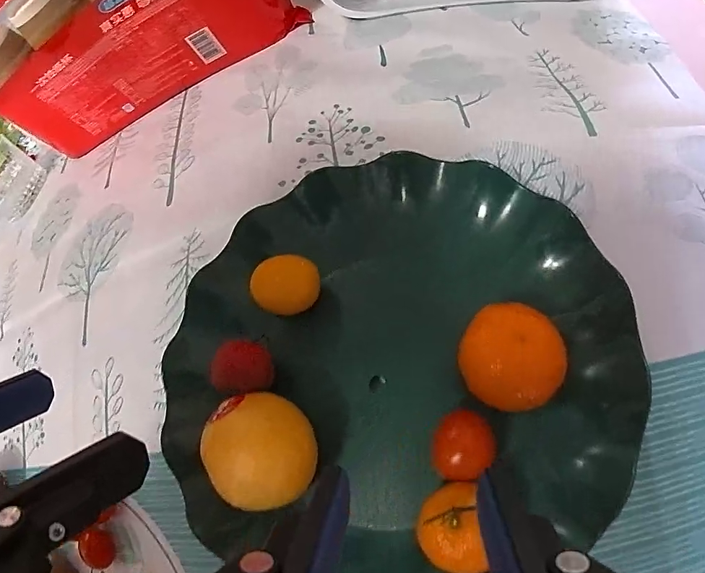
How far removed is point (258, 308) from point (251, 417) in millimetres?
77

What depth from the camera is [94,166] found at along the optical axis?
39.3 centimetres

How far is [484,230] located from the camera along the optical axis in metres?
0.21

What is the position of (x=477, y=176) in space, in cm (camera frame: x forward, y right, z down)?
(21.6, 6.2, -5.8)

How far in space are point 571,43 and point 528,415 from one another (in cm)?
28.0

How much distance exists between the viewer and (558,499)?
152mm

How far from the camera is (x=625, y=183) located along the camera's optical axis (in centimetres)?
21.7

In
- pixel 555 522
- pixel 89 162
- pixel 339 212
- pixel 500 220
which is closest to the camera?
pixel 555 522

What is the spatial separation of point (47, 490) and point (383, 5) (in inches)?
15.63

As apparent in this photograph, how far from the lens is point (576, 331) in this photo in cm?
17.9

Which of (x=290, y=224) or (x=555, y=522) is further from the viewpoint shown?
(x=290, y=224)

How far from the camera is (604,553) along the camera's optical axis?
149mm

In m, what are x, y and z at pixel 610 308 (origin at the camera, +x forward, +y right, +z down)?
(0.171, 0.113, 0.006)

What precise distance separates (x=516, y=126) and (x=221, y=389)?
0.23 metres

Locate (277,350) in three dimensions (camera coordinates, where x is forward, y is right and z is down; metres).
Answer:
(0.230, -0.040, 0.033)

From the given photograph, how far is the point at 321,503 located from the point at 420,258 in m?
0.15

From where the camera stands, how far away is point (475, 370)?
17.1 centimetres

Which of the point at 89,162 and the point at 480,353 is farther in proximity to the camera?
the point at 89,162

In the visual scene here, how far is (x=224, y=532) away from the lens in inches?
7.37

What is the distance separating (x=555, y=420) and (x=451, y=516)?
0.06 metres

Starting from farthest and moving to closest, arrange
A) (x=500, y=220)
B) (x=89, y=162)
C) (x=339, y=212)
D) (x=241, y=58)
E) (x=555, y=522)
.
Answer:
(x=89, y=162)
(x=241, y=58)
(x=339, y=212)
(x=500, y=220)
(x=555, y=522)

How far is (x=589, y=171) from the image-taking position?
22.7cm

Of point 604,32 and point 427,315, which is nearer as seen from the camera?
point 427,315
